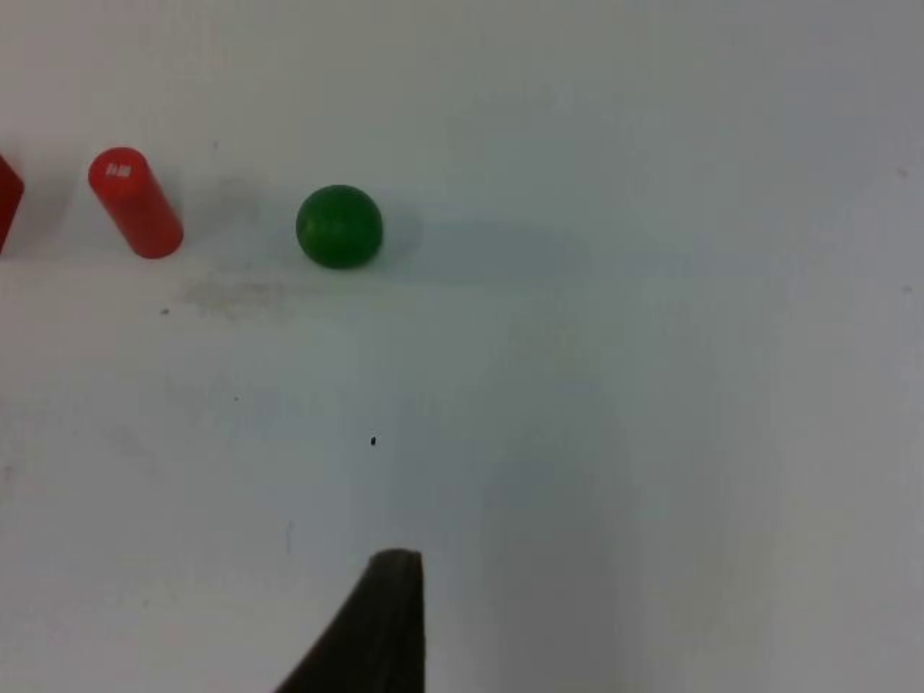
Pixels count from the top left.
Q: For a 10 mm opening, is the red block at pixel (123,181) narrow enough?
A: no
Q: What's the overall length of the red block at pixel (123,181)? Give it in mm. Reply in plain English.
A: Maybe 62 mm.
